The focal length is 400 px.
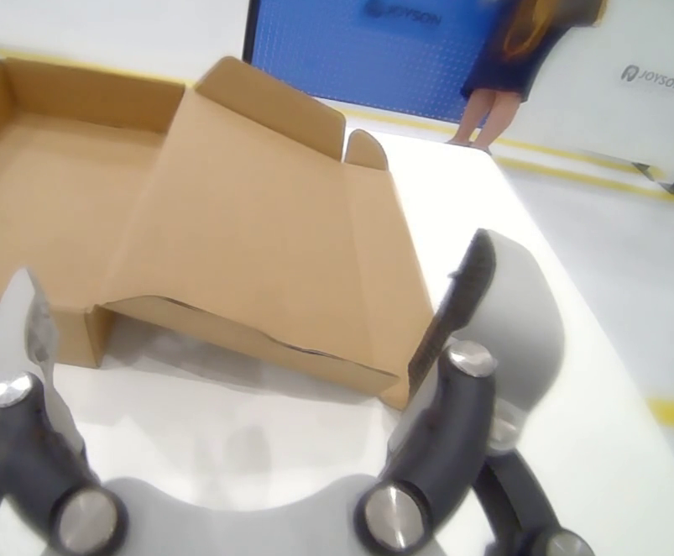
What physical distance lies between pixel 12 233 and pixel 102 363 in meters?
0.159

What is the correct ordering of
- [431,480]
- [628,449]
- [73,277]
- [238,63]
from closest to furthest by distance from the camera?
1. [431,480]
2. [73,277]
3. [628,449]
4. [238,63]

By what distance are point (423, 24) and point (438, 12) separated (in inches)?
3.48

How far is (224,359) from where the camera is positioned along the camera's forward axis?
0.294 m

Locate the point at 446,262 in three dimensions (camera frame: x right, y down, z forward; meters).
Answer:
(0.111, -0.016, 0.452)

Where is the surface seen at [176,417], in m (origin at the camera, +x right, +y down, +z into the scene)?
(-0.106, 0.093, 0.257)

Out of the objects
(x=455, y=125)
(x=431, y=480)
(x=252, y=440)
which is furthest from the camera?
(x=455, y=125)

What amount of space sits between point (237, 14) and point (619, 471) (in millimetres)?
2292

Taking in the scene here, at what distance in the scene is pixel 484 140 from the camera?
2301 mm

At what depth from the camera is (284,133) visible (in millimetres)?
467

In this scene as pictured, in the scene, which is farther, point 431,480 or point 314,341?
point 314,341

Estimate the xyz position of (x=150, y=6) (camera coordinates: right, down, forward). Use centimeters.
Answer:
(-94.6, -140.9, 182.3)

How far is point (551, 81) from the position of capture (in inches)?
99.41

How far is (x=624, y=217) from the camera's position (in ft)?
8.843

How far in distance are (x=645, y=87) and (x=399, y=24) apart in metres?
1.627

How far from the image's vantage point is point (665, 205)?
3.019 meters

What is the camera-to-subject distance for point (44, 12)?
5.737ft

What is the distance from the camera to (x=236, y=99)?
432mm

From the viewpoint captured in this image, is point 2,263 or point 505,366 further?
point 2,263

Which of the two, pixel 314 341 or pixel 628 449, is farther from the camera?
pixel 628 449

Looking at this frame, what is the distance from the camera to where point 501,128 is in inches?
88.72

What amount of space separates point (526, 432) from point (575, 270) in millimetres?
2079

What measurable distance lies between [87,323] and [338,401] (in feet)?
0.596
